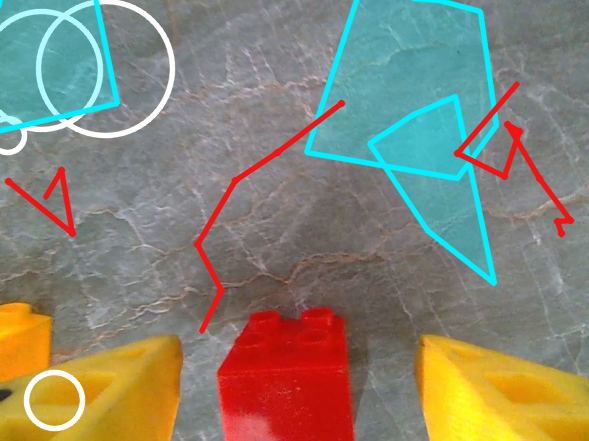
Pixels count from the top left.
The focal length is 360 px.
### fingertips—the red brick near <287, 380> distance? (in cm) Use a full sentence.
From the fingertips, the distance to the red brick near <287, 380> comes to 1.0 centimeters.

